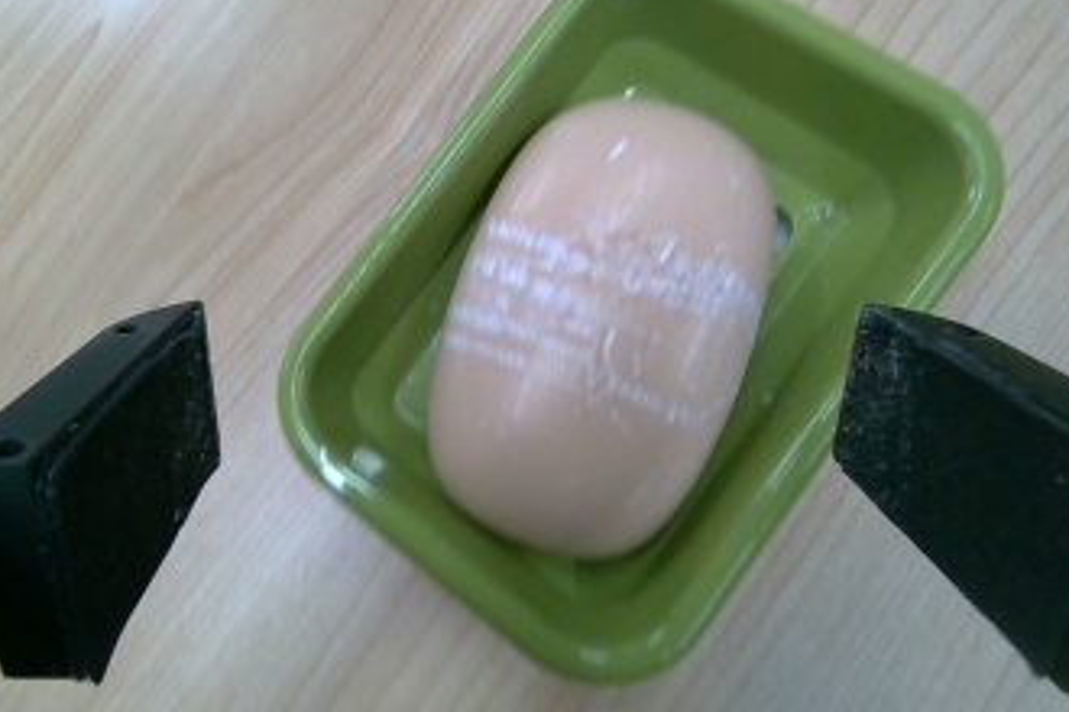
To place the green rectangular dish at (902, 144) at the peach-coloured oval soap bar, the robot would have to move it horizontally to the left in the image.
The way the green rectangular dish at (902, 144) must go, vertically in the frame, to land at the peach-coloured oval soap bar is down.
